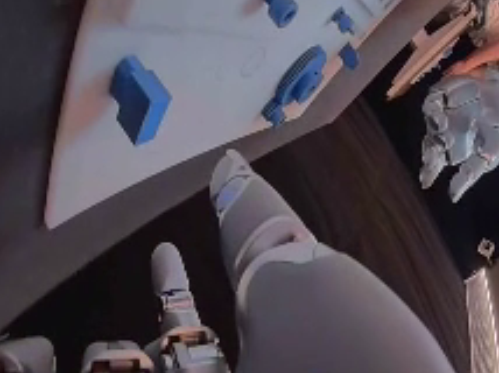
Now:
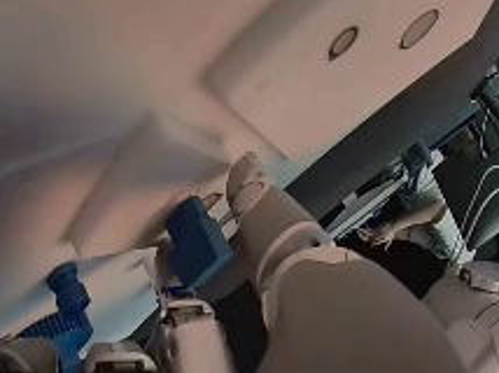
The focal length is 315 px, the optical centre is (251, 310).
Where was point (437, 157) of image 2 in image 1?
out of view
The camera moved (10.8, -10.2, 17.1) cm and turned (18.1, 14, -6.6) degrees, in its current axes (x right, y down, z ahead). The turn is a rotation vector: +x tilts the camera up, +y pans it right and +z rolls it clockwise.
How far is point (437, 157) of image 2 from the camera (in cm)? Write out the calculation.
Same point in image 1: out of view, so can't triangulate
Estimated depth ≈ 116.8 cm
